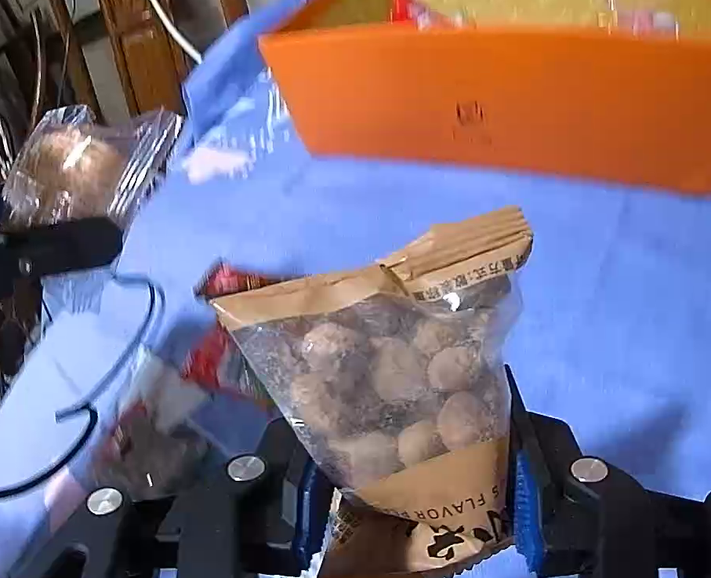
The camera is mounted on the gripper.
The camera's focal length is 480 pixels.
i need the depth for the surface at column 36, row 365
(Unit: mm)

Roughly 369 mm

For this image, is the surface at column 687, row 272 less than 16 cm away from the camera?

Nope

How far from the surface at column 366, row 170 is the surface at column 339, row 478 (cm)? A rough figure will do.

Roughly 32 cm

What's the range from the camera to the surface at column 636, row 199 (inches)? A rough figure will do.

Roughly 11 in

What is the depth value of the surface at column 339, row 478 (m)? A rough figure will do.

Roughly 0.08 m

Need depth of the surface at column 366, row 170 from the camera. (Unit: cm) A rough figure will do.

Roughly 38 cm

